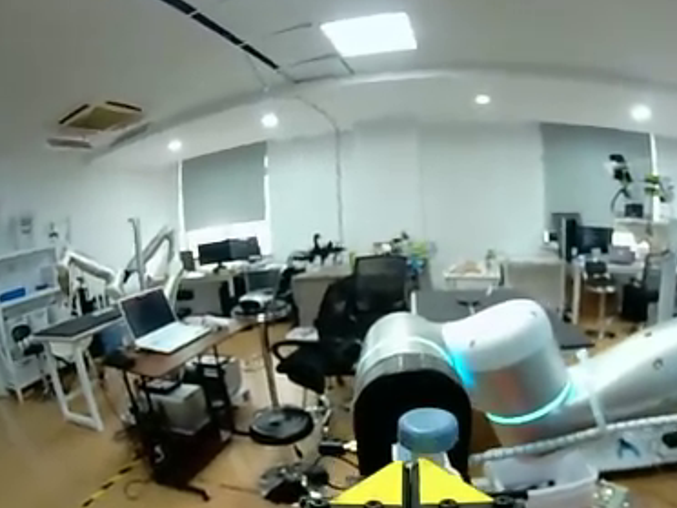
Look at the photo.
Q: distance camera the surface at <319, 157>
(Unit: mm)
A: 5223 millimetres
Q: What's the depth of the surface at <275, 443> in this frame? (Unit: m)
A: 1.539 metres
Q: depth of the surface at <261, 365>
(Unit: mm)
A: 3359 millimetres
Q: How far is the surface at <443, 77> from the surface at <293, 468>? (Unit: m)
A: 3.205 metres
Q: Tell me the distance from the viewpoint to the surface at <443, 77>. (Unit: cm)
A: 310.6 centimetres
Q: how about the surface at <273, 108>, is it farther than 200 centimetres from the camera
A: yes
